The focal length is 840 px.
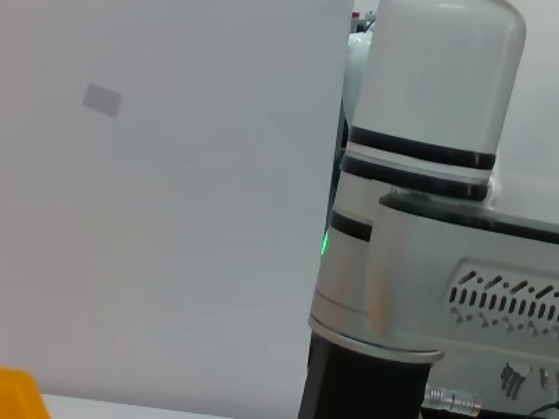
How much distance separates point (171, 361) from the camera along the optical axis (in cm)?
74.2

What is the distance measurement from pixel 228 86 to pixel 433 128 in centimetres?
40.8

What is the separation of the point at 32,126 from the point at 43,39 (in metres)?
0.07

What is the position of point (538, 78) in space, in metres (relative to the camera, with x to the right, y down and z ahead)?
(0.791, -0.400, 2.634)

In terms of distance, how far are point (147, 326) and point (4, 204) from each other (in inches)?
6.33

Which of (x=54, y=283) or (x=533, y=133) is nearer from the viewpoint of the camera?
(x=54, y=283)

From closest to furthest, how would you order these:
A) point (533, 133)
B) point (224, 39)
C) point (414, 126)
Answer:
point (414, 126) → point (224, 39) → point (533, 133)

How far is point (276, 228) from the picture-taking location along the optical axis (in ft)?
2.38

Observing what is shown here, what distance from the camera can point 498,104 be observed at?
32.2 cm

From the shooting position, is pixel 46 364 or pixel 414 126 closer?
pixel 414 126

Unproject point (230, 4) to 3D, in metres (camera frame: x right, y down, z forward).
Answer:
(-0.040, -0.168, 0.698)

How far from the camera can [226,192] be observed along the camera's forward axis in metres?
0.72

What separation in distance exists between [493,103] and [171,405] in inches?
20.07

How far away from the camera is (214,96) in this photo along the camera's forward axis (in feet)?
2.33

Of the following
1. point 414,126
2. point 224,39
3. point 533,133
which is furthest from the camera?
point 533,133

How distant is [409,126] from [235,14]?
1.345ft

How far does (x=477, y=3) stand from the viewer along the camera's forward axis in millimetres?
320

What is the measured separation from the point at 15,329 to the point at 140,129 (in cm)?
20.8

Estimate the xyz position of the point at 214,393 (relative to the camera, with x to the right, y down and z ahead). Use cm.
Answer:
(-5.8, 16.4, 74.7)

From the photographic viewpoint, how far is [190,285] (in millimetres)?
732

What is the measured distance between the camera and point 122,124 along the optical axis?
71.2 cm

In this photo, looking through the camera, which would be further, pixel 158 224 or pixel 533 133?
pixel 533 133

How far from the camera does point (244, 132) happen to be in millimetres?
714
